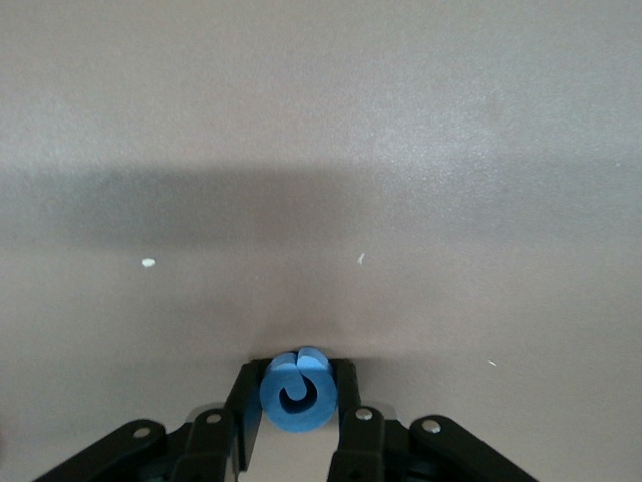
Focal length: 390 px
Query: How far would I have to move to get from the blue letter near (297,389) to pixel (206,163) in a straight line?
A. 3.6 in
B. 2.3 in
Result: A.
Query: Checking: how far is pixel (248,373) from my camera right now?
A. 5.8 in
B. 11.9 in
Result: A.
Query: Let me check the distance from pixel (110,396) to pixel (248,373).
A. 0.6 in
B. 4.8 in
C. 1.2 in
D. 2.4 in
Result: D.
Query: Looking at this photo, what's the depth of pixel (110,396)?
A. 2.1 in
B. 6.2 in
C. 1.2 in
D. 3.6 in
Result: B.
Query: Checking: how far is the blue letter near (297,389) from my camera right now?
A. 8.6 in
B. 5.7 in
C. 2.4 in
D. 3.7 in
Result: B.
